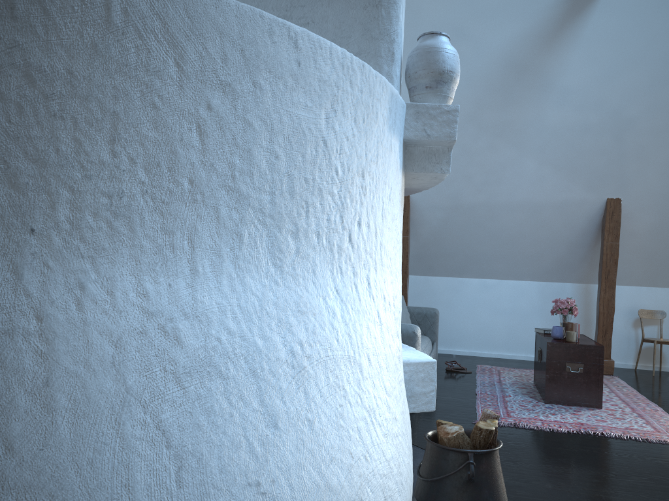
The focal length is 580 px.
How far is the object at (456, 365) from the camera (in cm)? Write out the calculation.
Edges: (447, 366), (466, 368)
Physical size ≈ 20.3 cm
Size in pixels = √((466 - 447)² + (368 - 366)²) = 19 px
Distance from the camera = focal length × physical size / size in pixels = 580 × 20.3 / 19 = 619.7 cm
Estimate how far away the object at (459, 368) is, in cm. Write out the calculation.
Edges: (445, 370), (471, 371)
Physical size ≈ 26.6 cm
Size in pixels = √((471 - 445)² + (371 - 370)²) = 26 px
Distance from the camera = focal length × physical size / size in pixels = 580 × 26.6 / 26 = 593.4 cm
